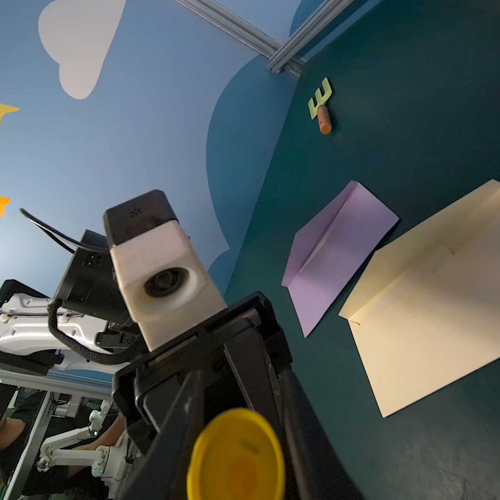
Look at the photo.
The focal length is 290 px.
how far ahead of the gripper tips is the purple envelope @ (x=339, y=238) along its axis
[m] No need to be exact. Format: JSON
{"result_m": 0.34}
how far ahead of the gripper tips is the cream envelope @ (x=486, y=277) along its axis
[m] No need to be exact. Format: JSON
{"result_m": 0.15}
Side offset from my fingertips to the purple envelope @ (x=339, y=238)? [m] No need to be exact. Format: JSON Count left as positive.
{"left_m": -0.16}
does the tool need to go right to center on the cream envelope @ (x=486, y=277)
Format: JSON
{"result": true}
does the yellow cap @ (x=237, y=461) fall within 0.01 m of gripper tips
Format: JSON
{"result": false}
